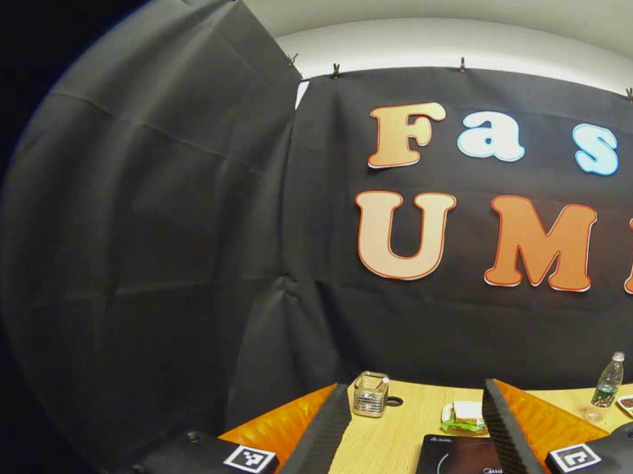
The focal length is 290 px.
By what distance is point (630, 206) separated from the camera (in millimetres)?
507

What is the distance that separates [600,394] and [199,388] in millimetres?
1020

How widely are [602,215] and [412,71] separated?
39.87 inches

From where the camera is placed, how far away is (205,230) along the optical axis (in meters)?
0.72

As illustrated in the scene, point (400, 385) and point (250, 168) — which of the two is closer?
point (400, 385)

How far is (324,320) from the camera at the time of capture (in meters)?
0.96

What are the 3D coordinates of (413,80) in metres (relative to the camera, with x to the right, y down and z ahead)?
(0.336, -0.760, 0.980)

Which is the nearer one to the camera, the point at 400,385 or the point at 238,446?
the point at 238,446

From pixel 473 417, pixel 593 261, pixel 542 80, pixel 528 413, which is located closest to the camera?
pixel 528 413

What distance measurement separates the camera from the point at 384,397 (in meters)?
0.54

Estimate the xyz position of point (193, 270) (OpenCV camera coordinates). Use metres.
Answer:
(-0.320, 0.083, 0.672)

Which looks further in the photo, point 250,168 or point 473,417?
point 250,168

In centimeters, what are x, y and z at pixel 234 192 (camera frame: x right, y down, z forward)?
(-25.4, -15.1, 82.1)

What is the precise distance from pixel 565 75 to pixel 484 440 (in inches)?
61.38

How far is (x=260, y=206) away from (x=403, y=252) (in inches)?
19.65

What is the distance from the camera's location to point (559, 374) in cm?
53.4

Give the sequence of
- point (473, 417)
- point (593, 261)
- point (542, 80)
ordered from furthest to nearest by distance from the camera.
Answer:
1. point (542, 80)
2. point (593, 261)
3. point (473, 417)

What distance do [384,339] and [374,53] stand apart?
1425 millimetres

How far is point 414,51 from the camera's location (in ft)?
3.36

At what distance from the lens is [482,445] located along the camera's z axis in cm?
32.0

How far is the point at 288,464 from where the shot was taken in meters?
0.07

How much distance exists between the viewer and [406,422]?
0.50m

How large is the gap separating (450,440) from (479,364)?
41.2cm
